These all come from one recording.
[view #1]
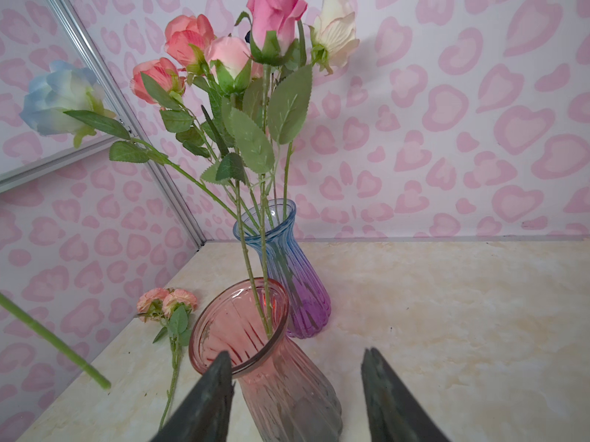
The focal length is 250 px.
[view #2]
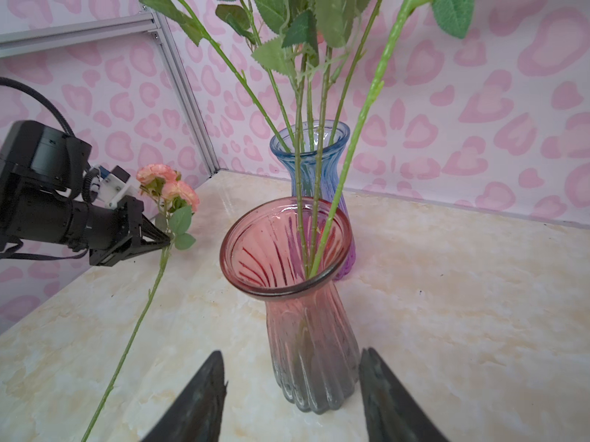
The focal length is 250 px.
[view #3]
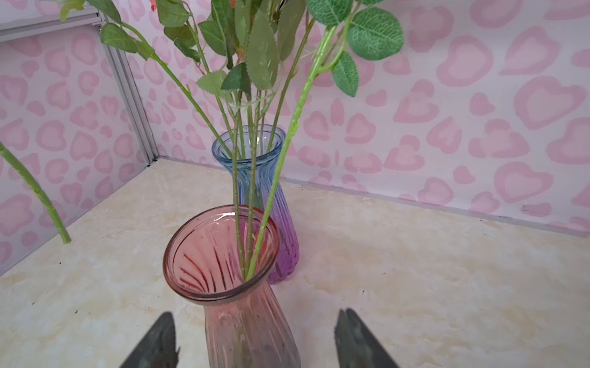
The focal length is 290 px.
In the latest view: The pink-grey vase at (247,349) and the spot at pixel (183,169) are 0.595m apart.
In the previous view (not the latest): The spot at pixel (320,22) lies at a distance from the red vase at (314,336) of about 0.217m.
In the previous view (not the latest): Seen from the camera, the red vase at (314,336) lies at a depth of 0.208m.
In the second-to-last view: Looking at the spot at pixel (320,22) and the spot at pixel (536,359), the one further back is the spot at pixel (536,359).
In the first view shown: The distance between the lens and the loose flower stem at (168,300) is 0.581m.
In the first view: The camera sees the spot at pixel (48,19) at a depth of 0.602m.
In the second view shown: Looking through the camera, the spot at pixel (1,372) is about 0.387m away.
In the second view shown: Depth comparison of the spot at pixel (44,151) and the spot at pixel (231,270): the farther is the spot at pixel (44,151).
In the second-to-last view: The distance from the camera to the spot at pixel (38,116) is 0.504m.
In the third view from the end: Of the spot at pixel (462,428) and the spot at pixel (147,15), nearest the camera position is the spot at pixel (462,428).
